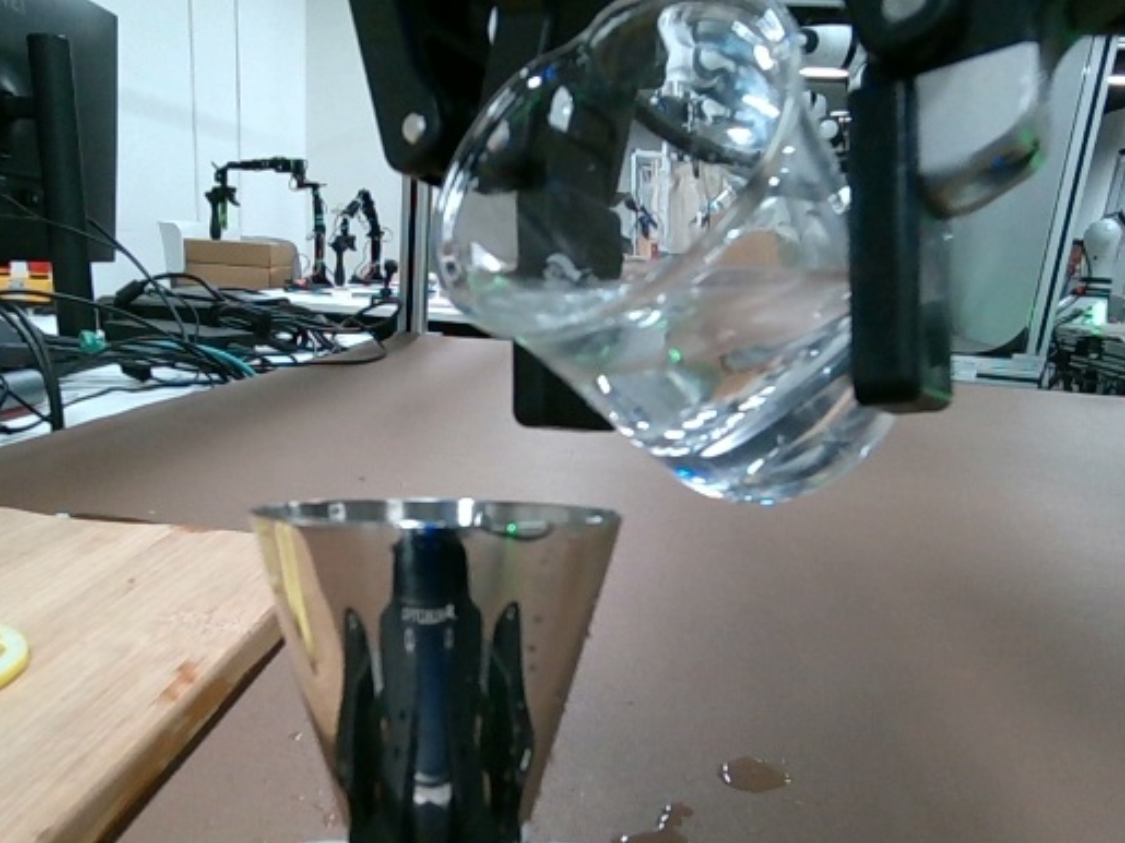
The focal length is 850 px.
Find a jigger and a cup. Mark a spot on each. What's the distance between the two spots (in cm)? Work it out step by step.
Jigger: pixel (437, 614), depth ≈ 9.9 cm
Cup: pixel (641, 208), depth ≈ 20.4 cm
Offset across the image ≈ 9.2 cm
Depth offset = 20.4 − 9.9 = 10.5 cm
Total distance = √(offset across the image² + depth offset²) = √(9.2² + 10.5²) = 14.0 cm
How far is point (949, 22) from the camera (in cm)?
12.6
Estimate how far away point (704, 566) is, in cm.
42.7
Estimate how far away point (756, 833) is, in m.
0.230
